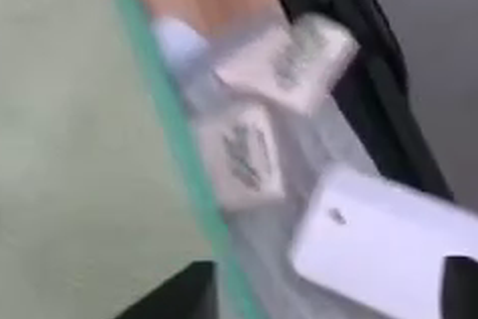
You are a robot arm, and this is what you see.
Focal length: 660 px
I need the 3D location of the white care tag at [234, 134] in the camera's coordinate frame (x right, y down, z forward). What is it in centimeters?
(-0.9, -1.2, 19.6)

